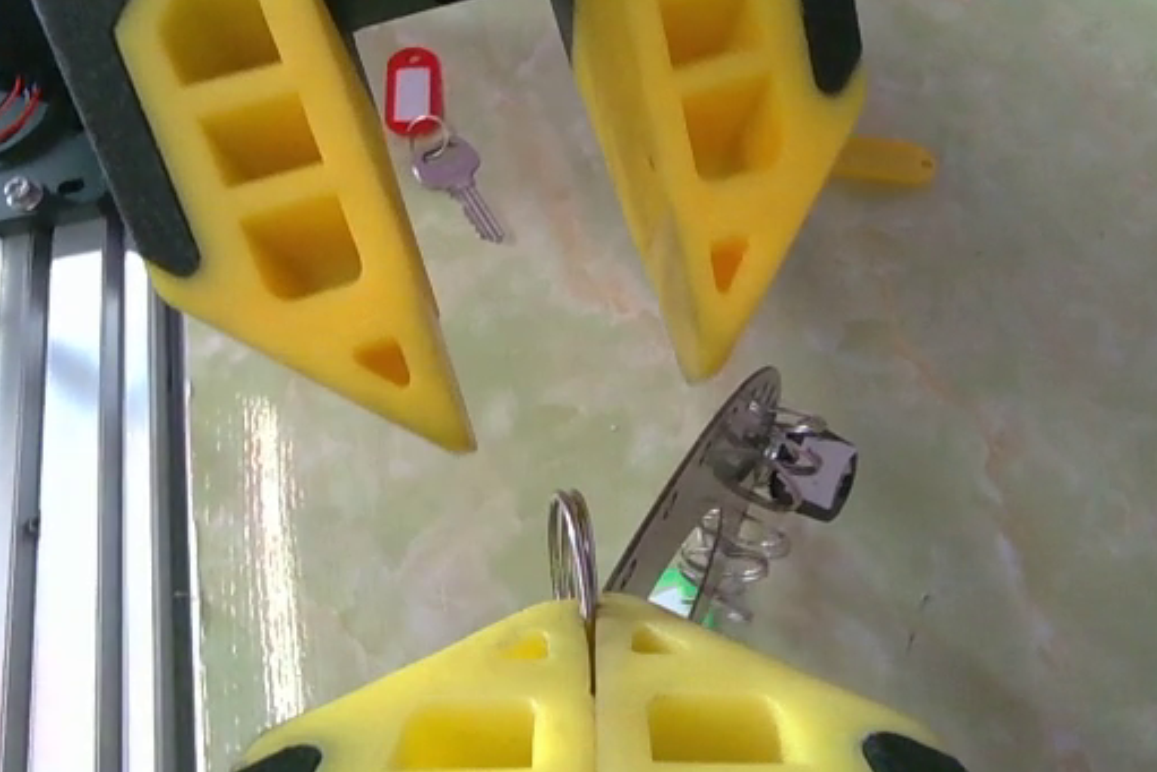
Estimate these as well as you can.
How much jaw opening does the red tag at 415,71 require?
0.9 inches.

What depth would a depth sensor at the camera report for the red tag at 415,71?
14.7 inches.

